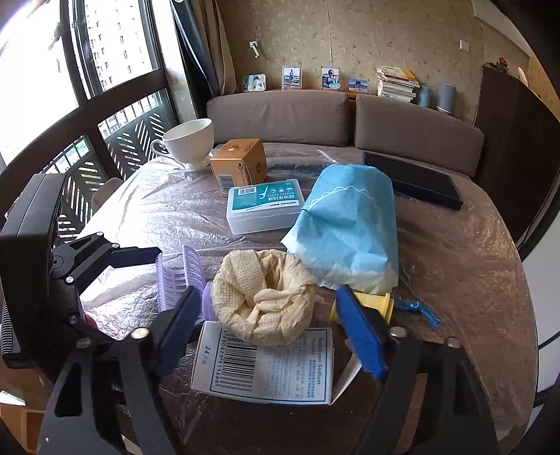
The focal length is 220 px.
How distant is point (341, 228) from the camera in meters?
0.16

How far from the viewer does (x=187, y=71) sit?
0.99 m

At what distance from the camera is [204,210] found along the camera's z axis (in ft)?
0.85

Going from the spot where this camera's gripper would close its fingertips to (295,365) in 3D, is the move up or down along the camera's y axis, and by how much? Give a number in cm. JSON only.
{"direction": "down", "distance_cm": 3.0}

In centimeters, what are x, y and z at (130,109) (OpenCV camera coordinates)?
(-87.9, -79.9, 96.4)

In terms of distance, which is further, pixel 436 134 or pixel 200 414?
pixel 436 134

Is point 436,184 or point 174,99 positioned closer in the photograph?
point 436,184

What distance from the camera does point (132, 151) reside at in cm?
109.9

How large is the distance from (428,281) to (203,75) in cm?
152.9

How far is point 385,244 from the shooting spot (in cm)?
14.5

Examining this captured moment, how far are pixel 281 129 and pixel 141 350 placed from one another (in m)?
1.36

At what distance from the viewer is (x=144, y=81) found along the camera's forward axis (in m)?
0.89

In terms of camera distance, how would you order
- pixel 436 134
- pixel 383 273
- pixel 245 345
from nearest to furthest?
pixel 245 345, pixel 383 273, pixel 436 134

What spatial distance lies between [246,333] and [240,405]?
7.7cm

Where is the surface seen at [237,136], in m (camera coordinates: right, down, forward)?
(-0.228, -0.675, 1.336)

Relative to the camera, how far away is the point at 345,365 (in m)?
0.13

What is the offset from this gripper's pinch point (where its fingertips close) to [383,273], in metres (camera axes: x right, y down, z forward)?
(0.080, -0.010, 0.011)

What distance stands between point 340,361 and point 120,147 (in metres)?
1.46

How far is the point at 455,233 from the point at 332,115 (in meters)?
1.14

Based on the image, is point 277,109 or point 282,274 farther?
point 277,109

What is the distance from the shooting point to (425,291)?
0.15 metres

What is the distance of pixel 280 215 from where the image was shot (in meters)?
0.21

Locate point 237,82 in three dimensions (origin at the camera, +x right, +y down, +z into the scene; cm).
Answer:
(-24.3, -111.2, 124.9)

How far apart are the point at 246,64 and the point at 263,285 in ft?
5.34

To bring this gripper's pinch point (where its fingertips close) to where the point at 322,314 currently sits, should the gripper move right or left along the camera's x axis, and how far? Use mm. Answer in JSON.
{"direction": "right", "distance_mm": 40}

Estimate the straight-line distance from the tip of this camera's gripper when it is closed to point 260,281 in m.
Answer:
0.03

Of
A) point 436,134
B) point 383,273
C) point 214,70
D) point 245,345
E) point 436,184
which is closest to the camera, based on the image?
point 245,345
